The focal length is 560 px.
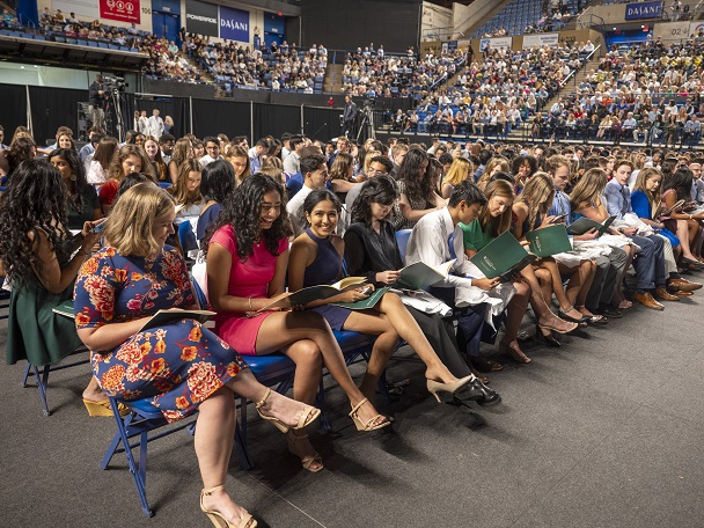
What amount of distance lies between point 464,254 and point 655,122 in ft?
47.3

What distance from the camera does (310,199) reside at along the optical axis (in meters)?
2.93

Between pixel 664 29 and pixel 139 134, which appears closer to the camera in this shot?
pixel 139 134

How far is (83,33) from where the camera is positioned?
19.4m

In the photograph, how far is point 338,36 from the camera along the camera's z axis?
90.2ft

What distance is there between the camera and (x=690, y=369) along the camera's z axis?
3827 mm

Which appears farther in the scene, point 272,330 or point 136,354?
point 272,330

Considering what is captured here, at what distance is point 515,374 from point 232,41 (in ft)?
84.9

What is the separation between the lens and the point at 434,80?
81.1 feet

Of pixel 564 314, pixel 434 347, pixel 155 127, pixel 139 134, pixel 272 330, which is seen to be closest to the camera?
pixel 272 330

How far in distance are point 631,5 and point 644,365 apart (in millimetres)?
25129

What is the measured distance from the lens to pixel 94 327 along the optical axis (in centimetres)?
220

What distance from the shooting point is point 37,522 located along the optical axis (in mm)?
2187

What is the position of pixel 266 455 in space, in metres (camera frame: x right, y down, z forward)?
(-0.41, 0.92, 2.70)

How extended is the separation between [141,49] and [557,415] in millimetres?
21013

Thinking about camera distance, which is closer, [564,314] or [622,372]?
[622,372]

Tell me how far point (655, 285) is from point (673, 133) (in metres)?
11.8

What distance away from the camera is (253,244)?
2689 millimetres

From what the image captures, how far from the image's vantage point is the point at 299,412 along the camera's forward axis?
7.72ft

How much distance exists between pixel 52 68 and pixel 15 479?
18.4 m

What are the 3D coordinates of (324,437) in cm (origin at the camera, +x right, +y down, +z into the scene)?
(-14, 89, 288)

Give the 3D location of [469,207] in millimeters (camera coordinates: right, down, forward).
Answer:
(753, -359, 3533)

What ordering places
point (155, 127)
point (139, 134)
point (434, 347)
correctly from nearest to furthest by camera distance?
point (434, 347) < point (139, 134) < point (155, 127)
